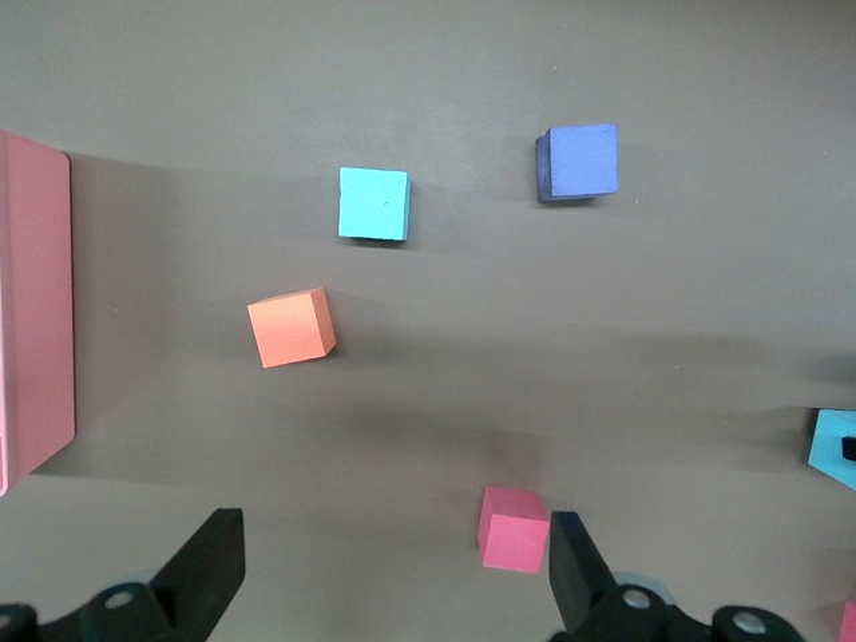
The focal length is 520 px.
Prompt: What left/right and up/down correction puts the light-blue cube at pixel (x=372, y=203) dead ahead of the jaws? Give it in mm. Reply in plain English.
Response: Slide 42 millimeters left and 144 millimeters up.

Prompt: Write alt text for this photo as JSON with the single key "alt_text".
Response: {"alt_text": "Small colored blocks scattered on a grey surface, with a large pink object at the left and black gripper fingers at the bottom"}

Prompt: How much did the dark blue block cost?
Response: I can't tell the block's price from a photo.

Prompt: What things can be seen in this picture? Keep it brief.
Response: Colored blocks, a large pink object, black gripper fingers, grey surface

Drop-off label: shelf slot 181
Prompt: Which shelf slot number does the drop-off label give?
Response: The label gives shelf slot 181.

